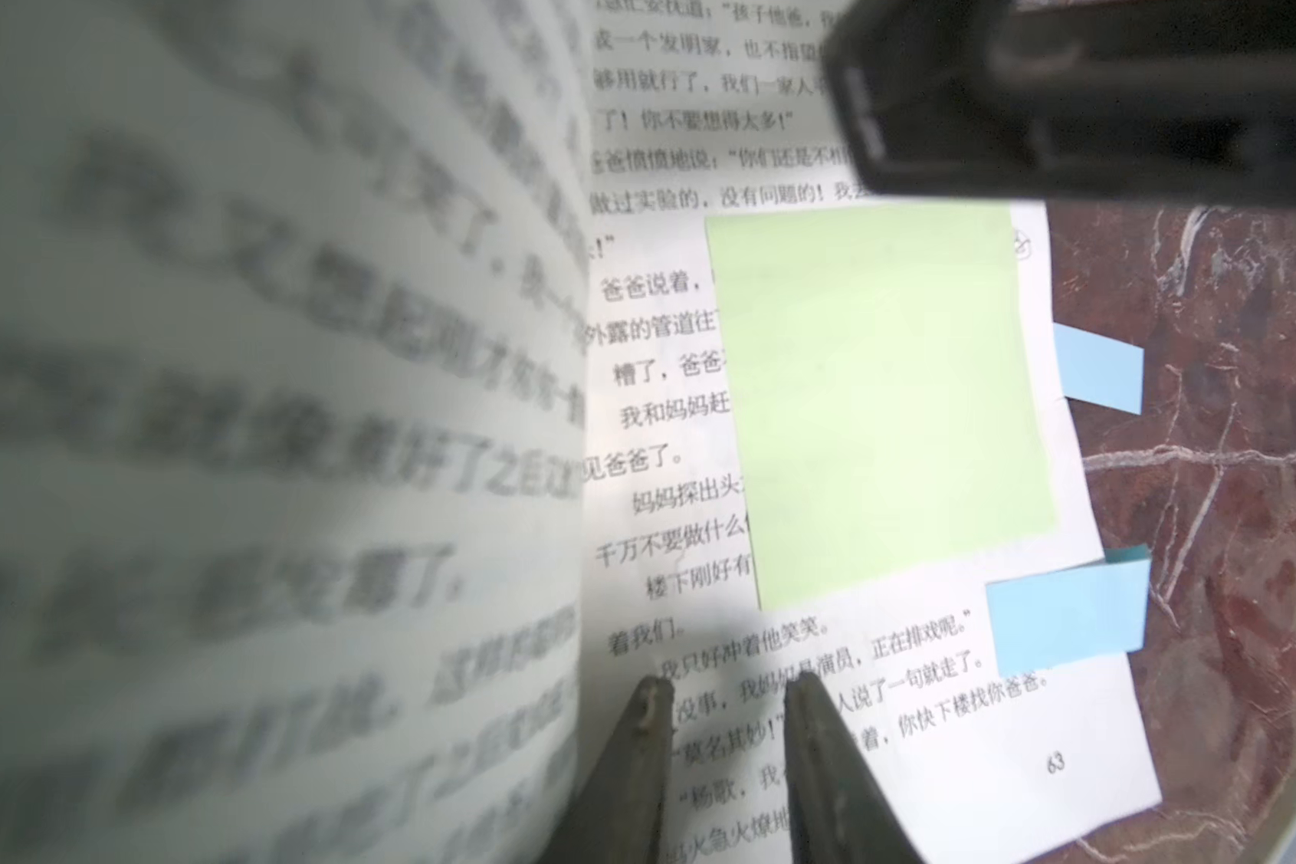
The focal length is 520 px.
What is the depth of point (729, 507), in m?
0.12
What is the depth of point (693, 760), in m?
0.11
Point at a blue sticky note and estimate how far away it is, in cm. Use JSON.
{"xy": [1098, 360], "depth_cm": 16.3}
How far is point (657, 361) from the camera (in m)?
0.12
